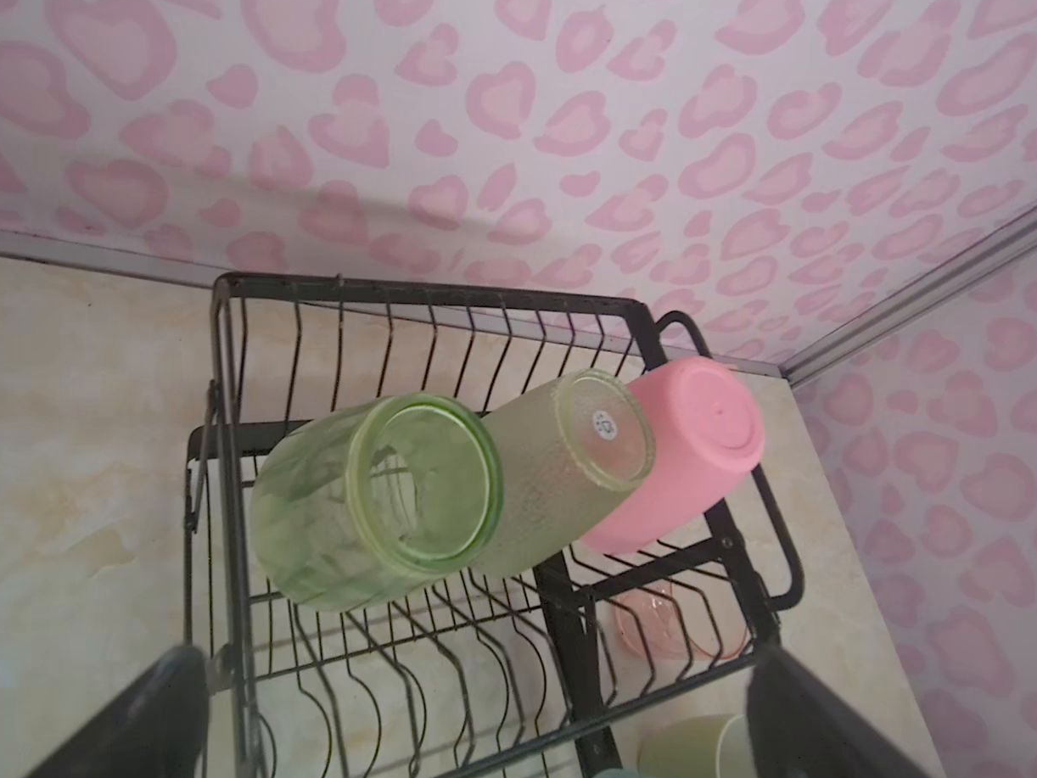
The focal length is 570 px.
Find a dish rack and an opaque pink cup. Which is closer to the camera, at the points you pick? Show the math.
Dish rack: pixel (411, 713), depth ~ 42.2 cm
Opaque pink cup: pixel (699, 405), depth ~ 27.4 cm
Compare the depths: 27.4 < 42.2
Closer: opaque pink cup
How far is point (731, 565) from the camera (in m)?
0.322
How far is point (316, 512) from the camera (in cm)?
20.5
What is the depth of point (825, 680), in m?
0.617
